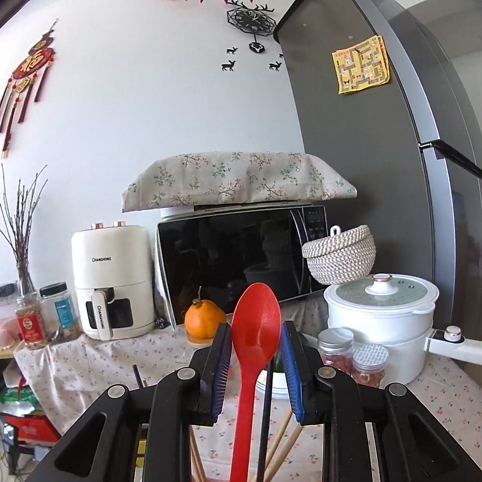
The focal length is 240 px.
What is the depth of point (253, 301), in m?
0.126
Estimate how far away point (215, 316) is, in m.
0.418
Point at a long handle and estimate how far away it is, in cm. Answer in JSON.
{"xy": [239, 468], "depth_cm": 8.9}
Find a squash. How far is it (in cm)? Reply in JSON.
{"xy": [203, 316], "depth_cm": 41.1}
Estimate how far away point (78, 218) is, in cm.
64.6
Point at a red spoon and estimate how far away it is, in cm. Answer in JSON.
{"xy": [256, 320], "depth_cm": 12.3}
